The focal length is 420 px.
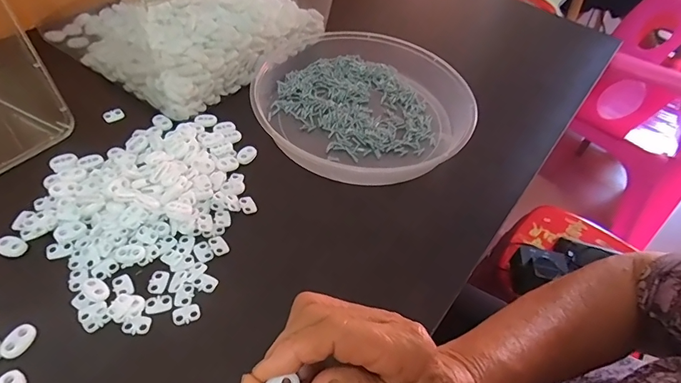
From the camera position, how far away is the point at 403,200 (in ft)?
1.33

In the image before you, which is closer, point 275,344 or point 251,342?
point 275,344

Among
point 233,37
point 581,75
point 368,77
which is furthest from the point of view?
point 581,75

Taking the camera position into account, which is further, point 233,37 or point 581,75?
point 581,75

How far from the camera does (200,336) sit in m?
0.30

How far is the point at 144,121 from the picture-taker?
433 millimetres

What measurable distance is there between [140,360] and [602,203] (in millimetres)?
1634

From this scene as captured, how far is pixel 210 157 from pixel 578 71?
1.853ft

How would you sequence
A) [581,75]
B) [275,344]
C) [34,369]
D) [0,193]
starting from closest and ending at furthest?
[275,344] < [34,369] < [0,193] < [581,75]

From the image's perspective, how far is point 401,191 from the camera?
40.7 centimetres

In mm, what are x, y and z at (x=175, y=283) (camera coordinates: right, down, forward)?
(-126, 71, 320)

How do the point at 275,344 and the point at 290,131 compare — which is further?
the point at 290,131

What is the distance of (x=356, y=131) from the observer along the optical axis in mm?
451

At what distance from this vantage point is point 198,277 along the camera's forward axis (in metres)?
0.33

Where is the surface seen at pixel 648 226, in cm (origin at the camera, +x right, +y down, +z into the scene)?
(100.2, 11.3, 136.1)

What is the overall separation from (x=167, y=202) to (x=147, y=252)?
1.72 inches

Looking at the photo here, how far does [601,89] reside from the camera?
3.143ft

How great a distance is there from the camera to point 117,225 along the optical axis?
336 mm

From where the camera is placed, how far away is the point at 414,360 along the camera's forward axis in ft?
0.68

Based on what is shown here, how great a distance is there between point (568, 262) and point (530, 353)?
517 mm

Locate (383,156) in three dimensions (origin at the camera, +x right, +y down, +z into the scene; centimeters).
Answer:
(4.5, -3.7, 43.5)

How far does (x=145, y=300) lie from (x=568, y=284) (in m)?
0.32

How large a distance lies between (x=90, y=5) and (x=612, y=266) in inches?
29.63
